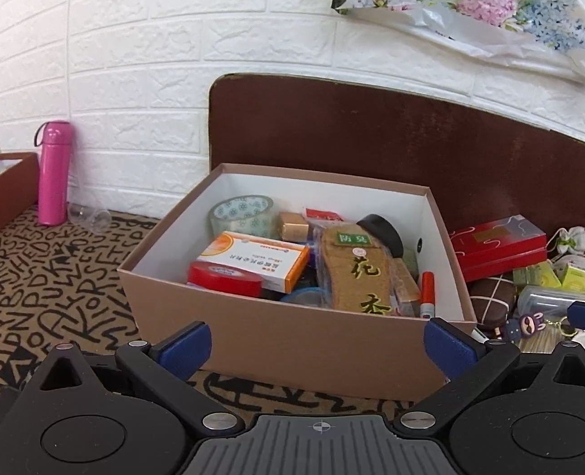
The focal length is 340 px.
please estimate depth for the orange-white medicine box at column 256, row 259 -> Looks like 37.3 cm.
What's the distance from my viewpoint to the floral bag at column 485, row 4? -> Maybe 29.3 cm.
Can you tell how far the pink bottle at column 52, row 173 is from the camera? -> It's roughly 51.8 cm from the lens.
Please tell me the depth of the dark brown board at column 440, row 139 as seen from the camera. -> Around 42.2 cm.
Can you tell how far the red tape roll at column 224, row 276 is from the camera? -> Depth: 30.4 cm.
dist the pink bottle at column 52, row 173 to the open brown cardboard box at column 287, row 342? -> About 56.4 cm apart.
